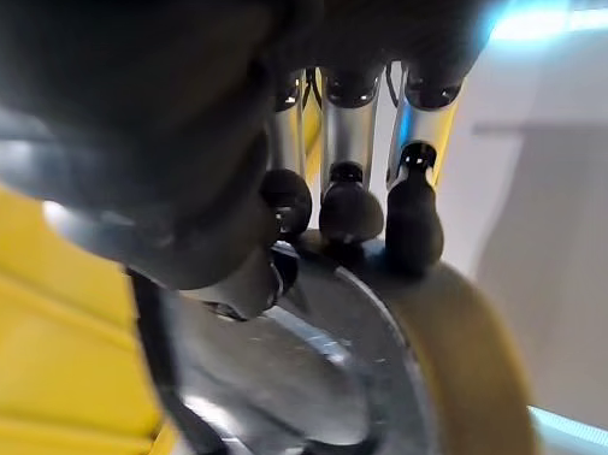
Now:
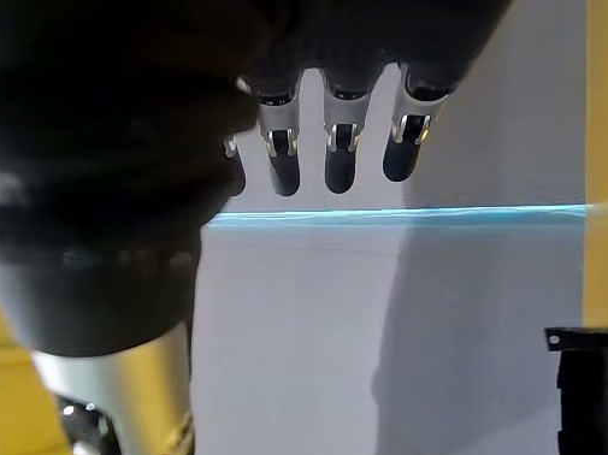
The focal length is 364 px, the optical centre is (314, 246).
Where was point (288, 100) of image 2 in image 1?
on the gripper
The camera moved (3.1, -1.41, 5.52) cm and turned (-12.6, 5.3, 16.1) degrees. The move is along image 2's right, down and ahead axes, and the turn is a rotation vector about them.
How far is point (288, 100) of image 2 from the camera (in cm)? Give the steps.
In image 1: it moves with the camera, so can't triangulate
Depth by eye: about 10.5 cm
